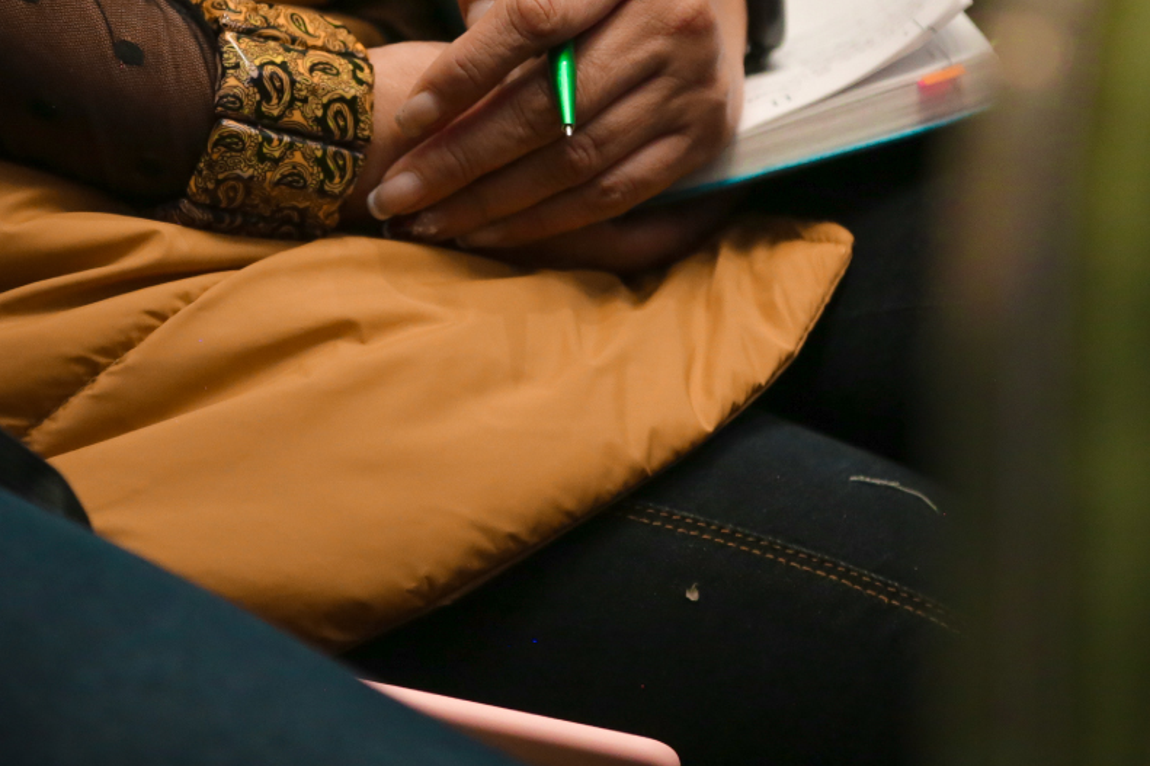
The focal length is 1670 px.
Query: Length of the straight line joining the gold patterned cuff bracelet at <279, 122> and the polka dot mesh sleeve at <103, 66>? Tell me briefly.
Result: Around 5.5 cm.
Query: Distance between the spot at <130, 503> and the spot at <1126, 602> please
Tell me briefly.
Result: About 27.7 cm, straight-line.
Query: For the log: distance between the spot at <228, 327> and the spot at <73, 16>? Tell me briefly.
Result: About 9.6 cm, straight-line.
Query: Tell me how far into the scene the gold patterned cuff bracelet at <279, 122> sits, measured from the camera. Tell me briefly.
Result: 48.8 cm, roughly.
